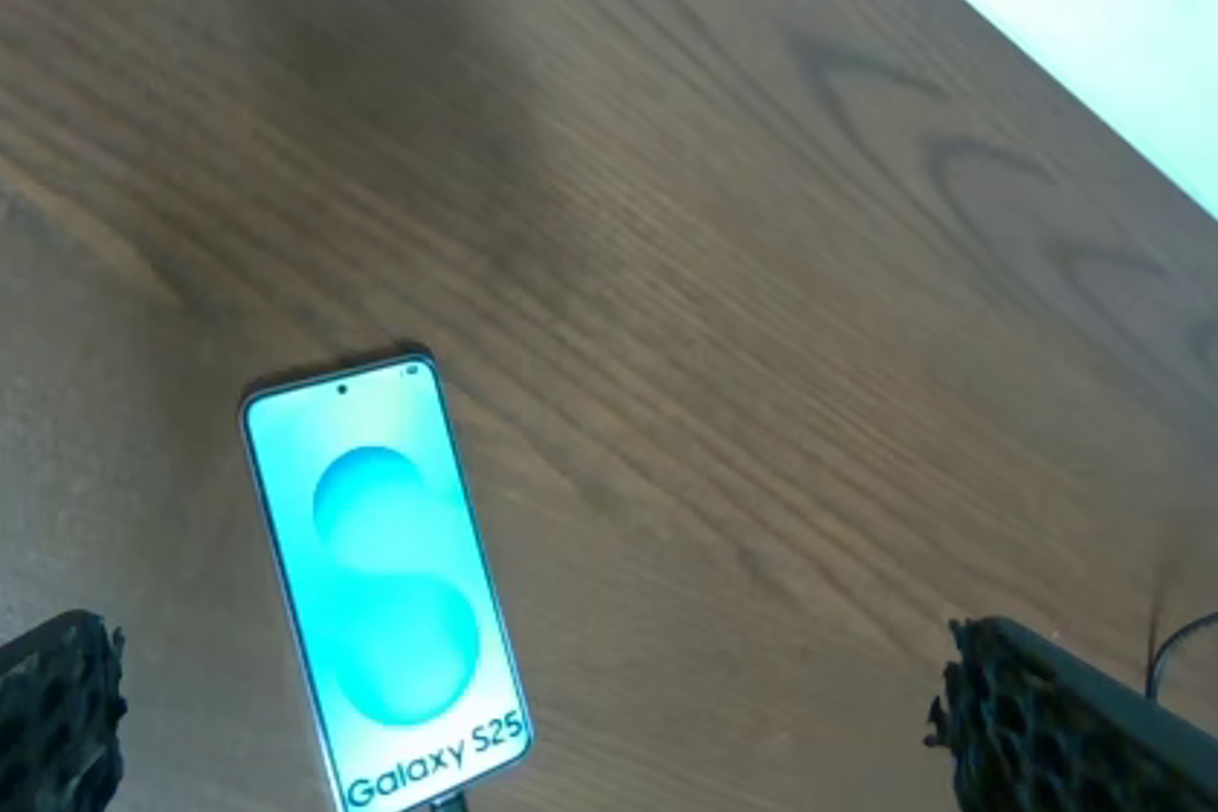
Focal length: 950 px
Q: Looking at the picture, what's the actual width of the phone? Use cm. Don't use digits.
A: seven centimetres
Q: Guess how far the phone is from the lens. Use cm. Don't use digits.
A: thirty-two centimetres
Q: How long is the phone physically? Use cm. Don't use digits.
A: fifteen centimetres
